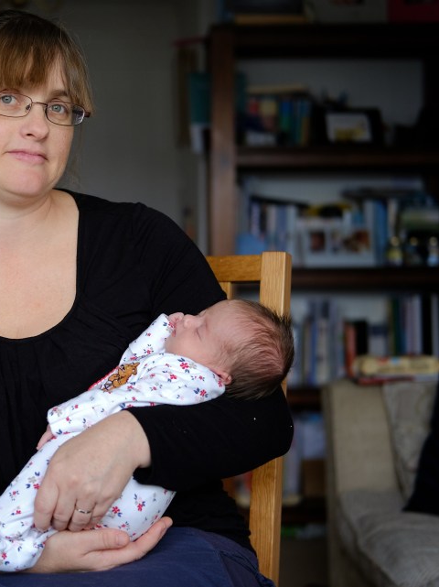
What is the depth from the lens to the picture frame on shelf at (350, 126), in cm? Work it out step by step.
Opposite edges: (325, 126), (383, 126)
Physical span across the line of sight ≈ 27.7 cm
Span in the image = 383 - 325 = 58 px
Focal length ≈ 840 px
Depth = focal length * physical span / span in the image = 840 * 27.7 / 58 = 401.2 cm
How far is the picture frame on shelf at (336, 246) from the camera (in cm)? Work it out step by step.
Opposite edges: (297, 242), (372, 242)
Physical span across the line of sight ≈ 35.8 cm
Span in the image = 372 - 297 = 75 px
Depth = focal length * physical span / span in the image = 840 * 35.8 / 75 = 401.0 cm
